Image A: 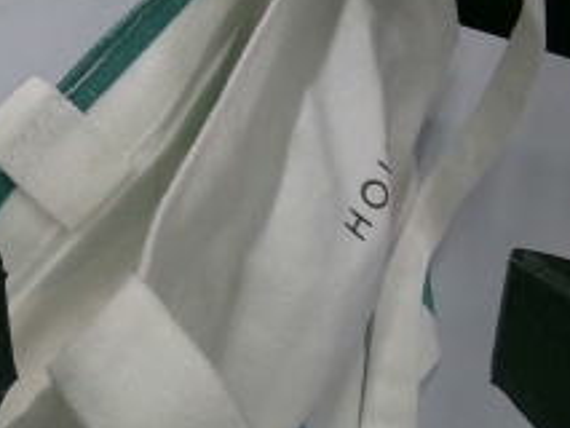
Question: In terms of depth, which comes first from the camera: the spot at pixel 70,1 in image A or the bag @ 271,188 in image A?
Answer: The bag @ 271,188 in image A

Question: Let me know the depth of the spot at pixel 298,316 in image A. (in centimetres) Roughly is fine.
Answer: 17cm

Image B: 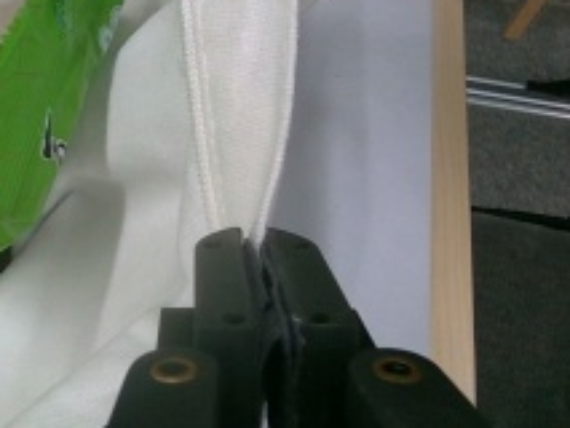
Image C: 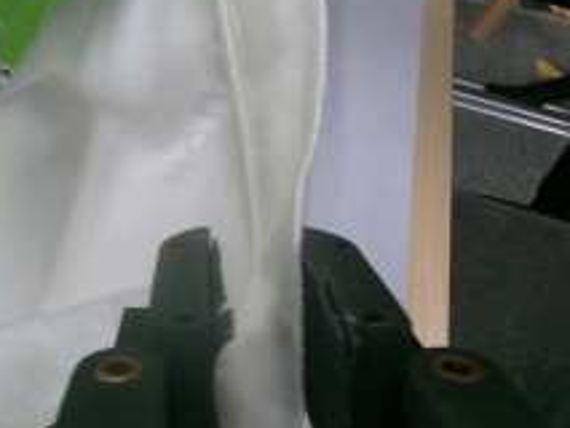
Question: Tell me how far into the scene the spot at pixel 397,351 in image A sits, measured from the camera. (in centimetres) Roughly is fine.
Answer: 27cm

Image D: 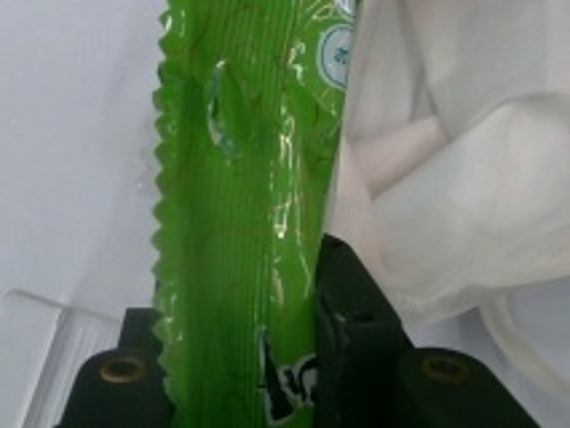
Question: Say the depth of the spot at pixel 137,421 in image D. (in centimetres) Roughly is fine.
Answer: 6cm

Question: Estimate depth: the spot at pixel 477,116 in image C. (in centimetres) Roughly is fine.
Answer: 130cm

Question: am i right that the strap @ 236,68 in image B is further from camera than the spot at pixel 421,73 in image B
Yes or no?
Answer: No

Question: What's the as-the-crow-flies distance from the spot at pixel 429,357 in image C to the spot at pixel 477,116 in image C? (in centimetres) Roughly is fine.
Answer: 130cm

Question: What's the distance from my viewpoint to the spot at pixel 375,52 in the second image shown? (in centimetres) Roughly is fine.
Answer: 34cm

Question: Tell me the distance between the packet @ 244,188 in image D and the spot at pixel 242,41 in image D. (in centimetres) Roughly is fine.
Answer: 2cm

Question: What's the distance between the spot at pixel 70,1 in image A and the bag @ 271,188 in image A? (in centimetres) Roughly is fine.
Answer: 35cm

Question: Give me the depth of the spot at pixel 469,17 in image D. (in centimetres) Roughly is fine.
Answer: 38cm

